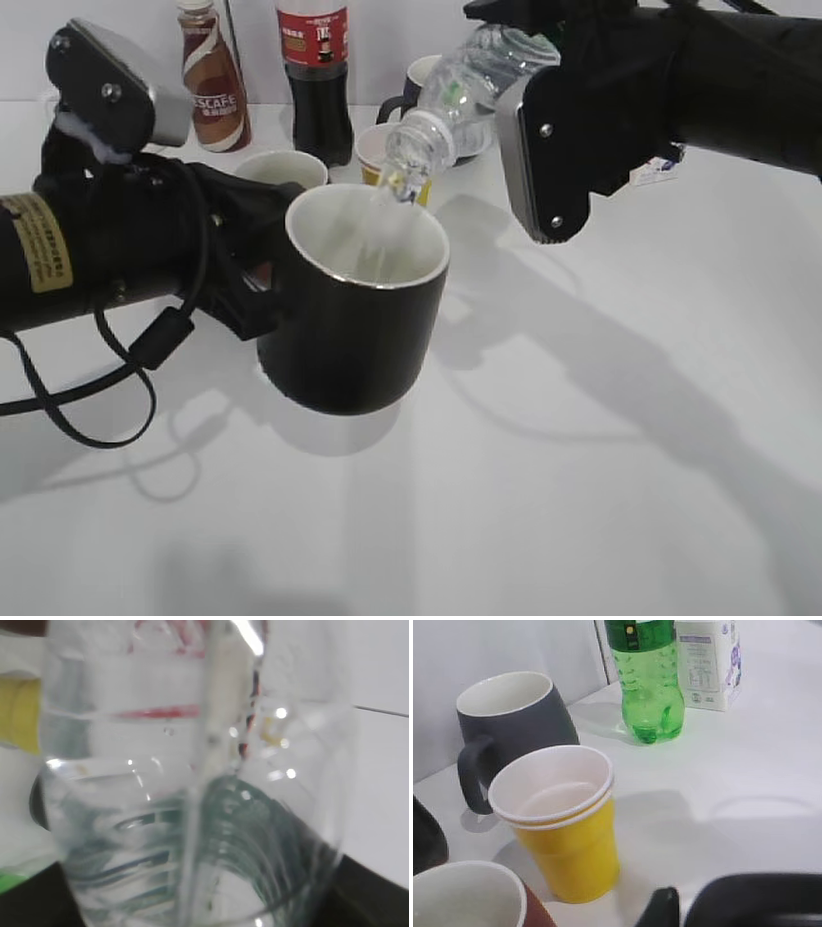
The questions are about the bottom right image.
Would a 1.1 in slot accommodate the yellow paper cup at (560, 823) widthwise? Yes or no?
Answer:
No.
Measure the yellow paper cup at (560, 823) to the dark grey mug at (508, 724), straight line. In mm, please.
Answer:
~143 mm.
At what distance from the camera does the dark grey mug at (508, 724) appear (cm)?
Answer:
~36.1 cm.
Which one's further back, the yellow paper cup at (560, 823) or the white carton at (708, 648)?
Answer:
The white carton.
